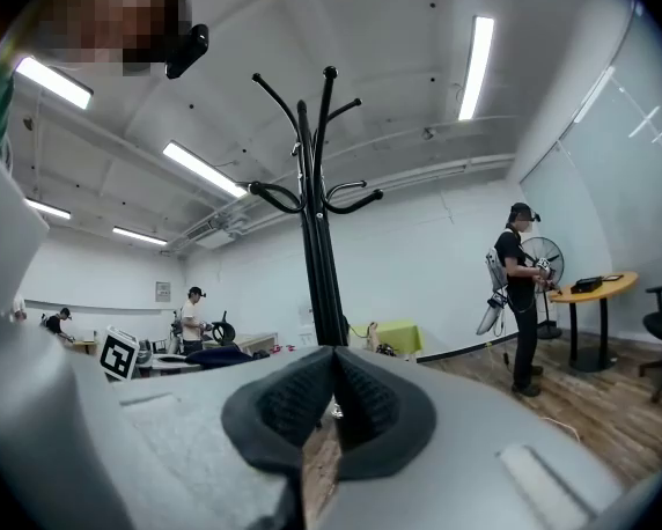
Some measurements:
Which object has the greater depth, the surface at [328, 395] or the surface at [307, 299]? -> surface at [307, 299]
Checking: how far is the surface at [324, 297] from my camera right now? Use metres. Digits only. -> 0.29
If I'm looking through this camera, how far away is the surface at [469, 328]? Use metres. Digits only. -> 2.15
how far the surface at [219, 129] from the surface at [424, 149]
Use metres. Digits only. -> 3.36
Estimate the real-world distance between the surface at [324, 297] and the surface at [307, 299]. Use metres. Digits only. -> 2.90
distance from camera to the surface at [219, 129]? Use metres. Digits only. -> 1.95
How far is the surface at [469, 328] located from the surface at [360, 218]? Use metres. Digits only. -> 2.57
